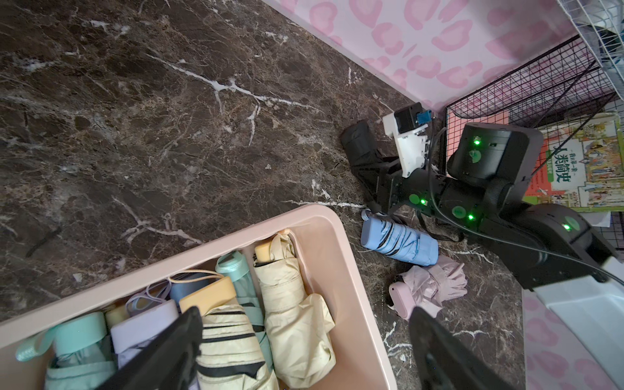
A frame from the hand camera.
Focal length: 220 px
- Is the gap between the camera and the pink storage box near (237, 240) smaller than 400 mm? Return JSON.
- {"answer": true}
- I need to know which is nearer the camera, the spot at pixel (370, 279) or the spot at pixel (212, 111). Return JSON.
- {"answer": "spot at pixel (212, 111)"}
- Estimate the depth separation of the spot at pixel (269, 91) relative to the spot at pixel (198, 240). In mm, please. Return JSON.
- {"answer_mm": 81}
- Between the spot at pixel (106, 140) and the spot at pixel (287, 76), which is at greater depth? Return JSON.
- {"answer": "spot at pixel (287, 76)"}
- How far does the camera sit from the spot at pixel (236, 281)? In mm, please. Return JSON.
- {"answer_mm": 261}
